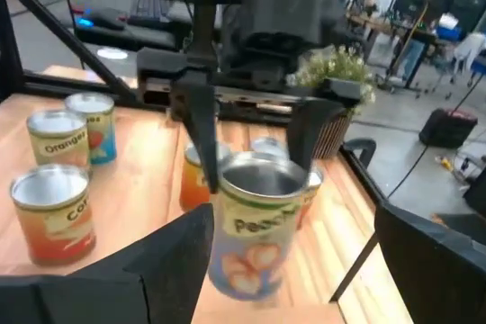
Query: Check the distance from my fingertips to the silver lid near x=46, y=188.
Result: Around 30.6 centimetres to the silver lid near x=46, y=188.
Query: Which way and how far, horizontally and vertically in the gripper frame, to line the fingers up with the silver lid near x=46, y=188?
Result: The gripper should go 24.3 centimetres to the left and 7.2 centimetres down.
